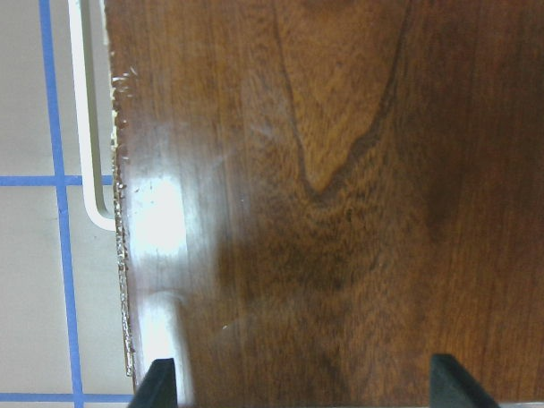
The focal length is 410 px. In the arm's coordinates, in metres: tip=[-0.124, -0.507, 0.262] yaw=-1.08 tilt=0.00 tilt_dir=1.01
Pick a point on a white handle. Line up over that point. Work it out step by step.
White handle: pixel (90, 134)
Where the gripper would land: (292, 314)
Error right in the image ≈ -0.123 m
Error up in the image ≈ 0.101 m
Image right, in the arm's axes = (cos(yaw), sin(yaw)) = (cos(-1.08), sin(-1.08)) = (0.471, -0.882)
Image up, in the arm's axes = (-sin(yaw), cos(yaw)) = (0.882, 0.471)
Move = error right * image right + error up * image up = -0.123 * (0.471, -0.882) + 0.101 * (0.882, 0.471) = (0.031, 0.156) m
Target = tip + move = (-0.124, -0.507) + (0.031, 0.156) = (-0.093, -0.351) m
Length of the move = sqrt(0.031^2 + 0.156^2) = 0.159 m
Lined up before the move (within 0.02 m)? 0.159 >= 0.02, so no
